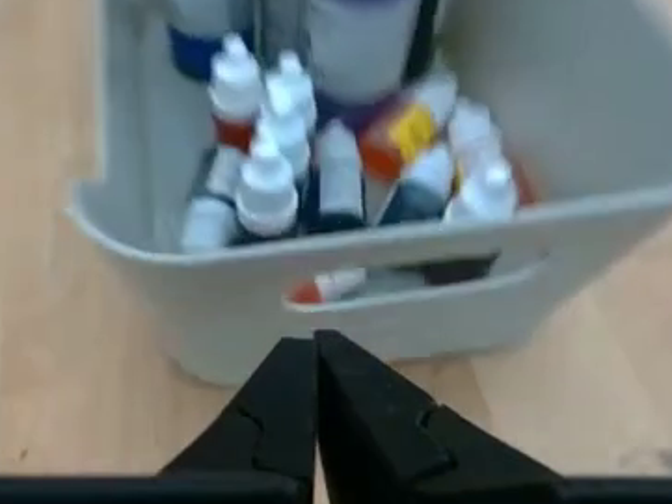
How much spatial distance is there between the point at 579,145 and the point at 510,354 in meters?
0.063

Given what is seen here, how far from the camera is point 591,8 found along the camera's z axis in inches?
6.42

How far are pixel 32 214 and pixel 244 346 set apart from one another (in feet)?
0.349

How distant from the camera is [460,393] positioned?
181 mm

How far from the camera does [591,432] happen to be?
0.178 meters

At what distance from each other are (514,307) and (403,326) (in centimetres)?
2.9

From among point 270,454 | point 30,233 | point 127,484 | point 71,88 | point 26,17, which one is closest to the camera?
point 127,484

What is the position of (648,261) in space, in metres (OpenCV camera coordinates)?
(0.100, 0.003, 0.212)

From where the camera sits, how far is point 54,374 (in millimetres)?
172

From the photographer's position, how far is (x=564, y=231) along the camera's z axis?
0.127 metres

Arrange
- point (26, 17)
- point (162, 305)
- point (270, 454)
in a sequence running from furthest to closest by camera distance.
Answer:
1. point (26, 17)
2. point (162, 305)
3. point (270, 454)

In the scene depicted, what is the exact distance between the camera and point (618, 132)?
158 millimetres

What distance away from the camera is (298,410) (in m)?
0.073

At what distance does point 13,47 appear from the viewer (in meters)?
0.249

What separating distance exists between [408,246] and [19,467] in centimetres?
12.3

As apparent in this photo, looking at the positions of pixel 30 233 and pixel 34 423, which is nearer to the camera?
pixel 34 423

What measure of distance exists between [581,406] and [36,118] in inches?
8.54

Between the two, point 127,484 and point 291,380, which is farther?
point 291,380

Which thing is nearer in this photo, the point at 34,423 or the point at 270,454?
the point at 270,454

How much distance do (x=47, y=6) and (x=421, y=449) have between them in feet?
0.924

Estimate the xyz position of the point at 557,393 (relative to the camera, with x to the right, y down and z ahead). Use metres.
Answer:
(0.063, 0.041, 0.184)

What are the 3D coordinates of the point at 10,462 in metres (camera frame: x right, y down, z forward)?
(-0.090, 0.059, 0.157)

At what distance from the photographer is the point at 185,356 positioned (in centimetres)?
15.4
